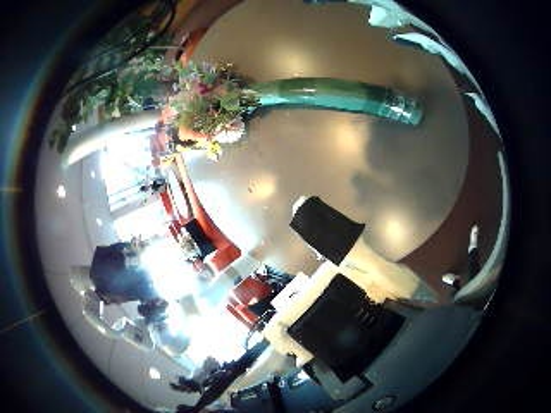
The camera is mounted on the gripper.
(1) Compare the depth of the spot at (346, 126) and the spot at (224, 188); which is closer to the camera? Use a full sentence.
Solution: Of the spot at (346, 126) and the spot at (224, 188), the one in front from the camera's view is the spot at (346, 126).
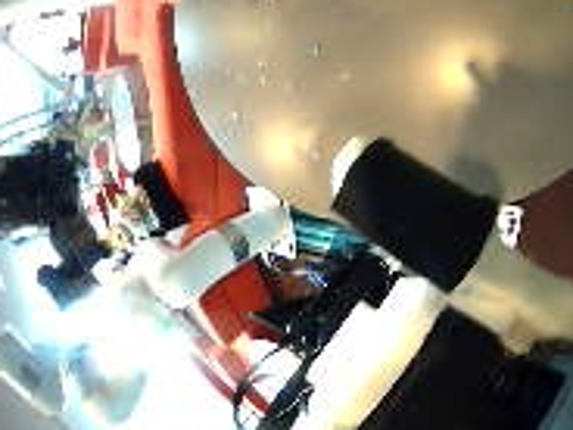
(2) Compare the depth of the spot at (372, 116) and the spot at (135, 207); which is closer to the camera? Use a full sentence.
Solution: Of the spot at (372, 116) and the spot at (135, 207), the one in front from the camera's view is the spot at (372, 116).
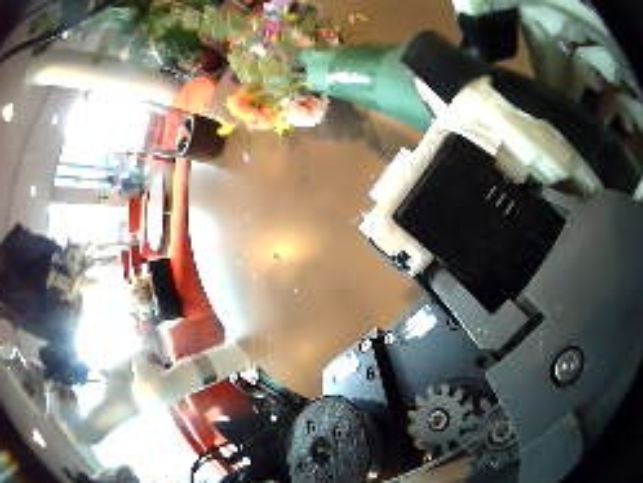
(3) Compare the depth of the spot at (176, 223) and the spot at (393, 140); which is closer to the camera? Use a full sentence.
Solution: Of the spot at (176, 223) and the spot at (393, 140), the one in front from the camera's view is the spot at (393, 140).
